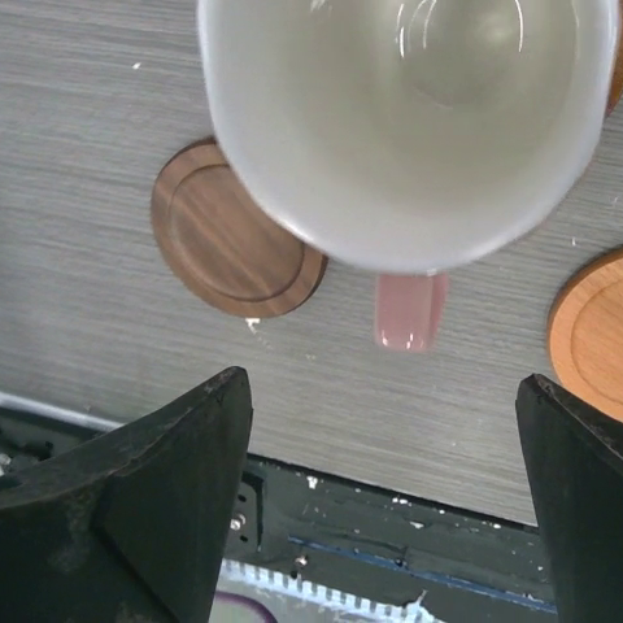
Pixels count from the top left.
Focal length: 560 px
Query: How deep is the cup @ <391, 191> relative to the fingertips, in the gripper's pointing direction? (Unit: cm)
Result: 3.5cm
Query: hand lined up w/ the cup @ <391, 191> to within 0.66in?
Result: No
